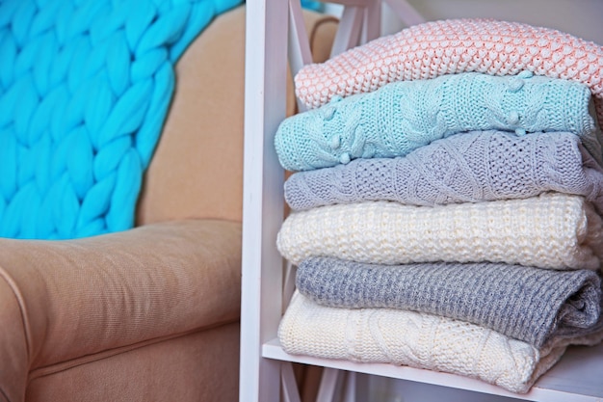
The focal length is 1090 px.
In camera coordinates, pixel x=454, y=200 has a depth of 1.157 metres.
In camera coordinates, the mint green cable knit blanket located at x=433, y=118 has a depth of 1.160 metres.
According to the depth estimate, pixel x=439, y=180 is 1.147 metres from the camera.
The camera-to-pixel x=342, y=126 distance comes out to 1.217 metres.
